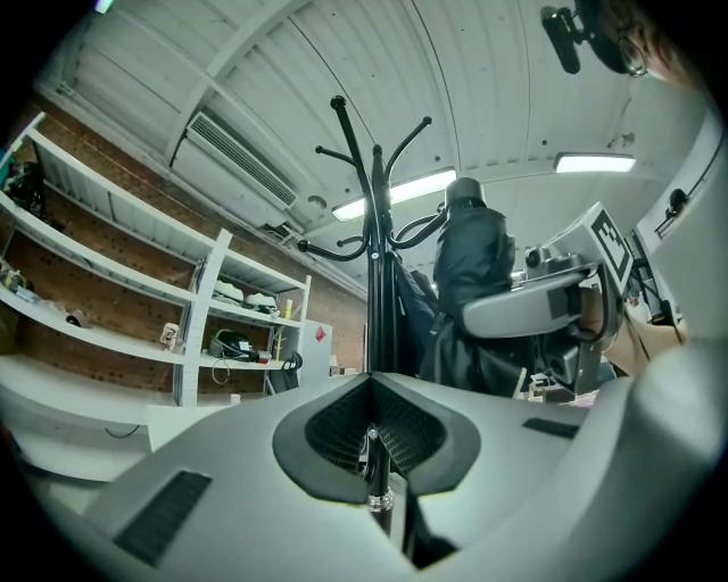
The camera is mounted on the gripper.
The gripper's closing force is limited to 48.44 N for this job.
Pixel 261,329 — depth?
1.86 m.

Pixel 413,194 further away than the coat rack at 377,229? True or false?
True.

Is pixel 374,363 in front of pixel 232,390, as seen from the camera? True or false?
True.

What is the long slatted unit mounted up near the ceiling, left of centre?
An air conditioner

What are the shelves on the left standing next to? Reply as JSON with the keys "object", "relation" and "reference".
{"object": "shelves", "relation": "next to", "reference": "brick wall"}

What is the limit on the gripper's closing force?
The gripper's closing force is limited to 48.44 N.

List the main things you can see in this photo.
Coat rack, dark jackets, white shelves, ceiling lights, brick wall, air conditioner, gripper

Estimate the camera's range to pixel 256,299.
1.41 m.

